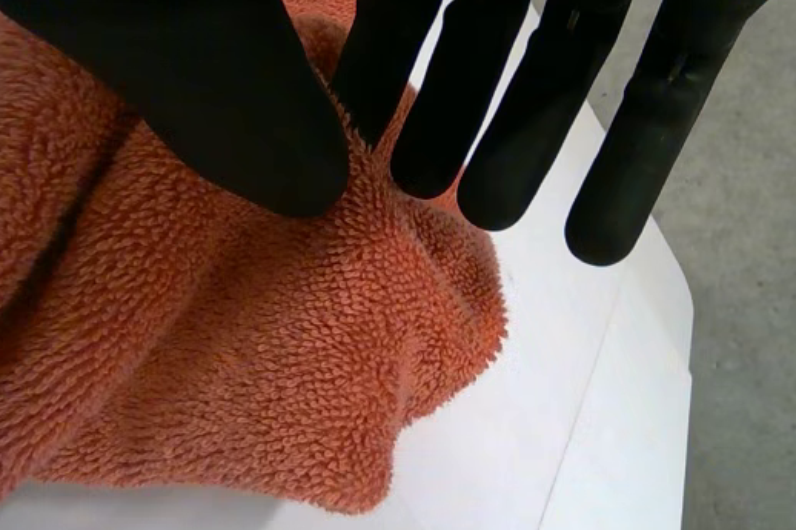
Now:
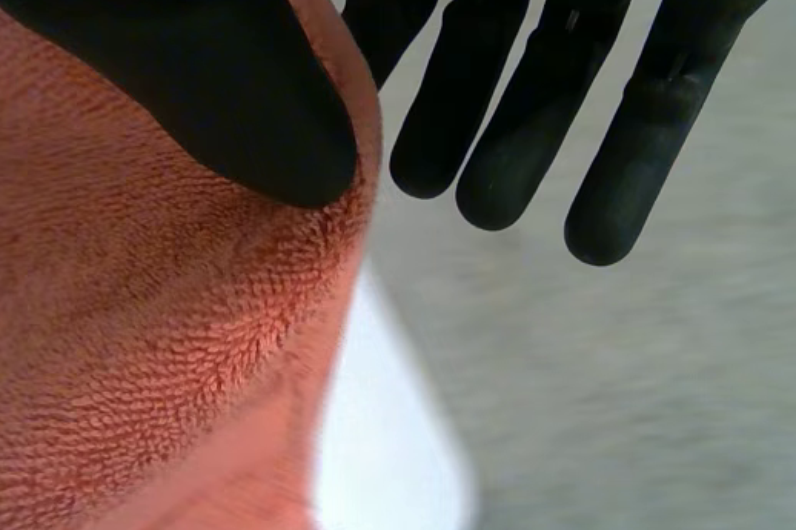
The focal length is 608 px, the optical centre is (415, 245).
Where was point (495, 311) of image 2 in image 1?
[722, 95]
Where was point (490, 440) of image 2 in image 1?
[713, 234]
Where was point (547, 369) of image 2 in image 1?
[781, 152]
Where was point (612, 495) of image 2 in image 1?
out of view
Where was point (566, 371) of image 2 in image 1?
out of view
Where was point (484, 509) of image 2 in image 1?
[703, 306]
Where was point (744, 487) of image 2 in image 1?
out of view
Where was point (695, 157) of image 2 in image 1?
out of view
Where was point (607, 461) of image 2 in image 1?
out of view
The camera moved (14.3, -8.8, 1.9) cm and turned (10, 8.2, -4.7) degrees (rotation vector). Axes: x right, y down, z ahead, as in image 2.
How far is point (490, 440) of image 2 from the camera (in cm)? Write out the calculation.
Same point in image 1: (713, 234)
Lens distortion: small
Without the rotation = (713, 234) rotated by (-10, -8.2, 4.7) degrees = (611, 359)
Parallax in x = 611 - 490 = 121 px
Pixels from centre = 611 - 415 = 196 px
Depth = (focal length * move right - pixels from centre * move ahead) / parallax = (608 * 14.3 - 196 * 1.9) / 121 = (8694.4 - 372.4) / 121 = 8322 / 121 = 68.8 cm
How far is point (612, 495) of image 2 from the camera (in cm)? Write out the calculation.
Same point in image 1: out of view, so can't triangulate
Depth by eye: about 64.9 cm
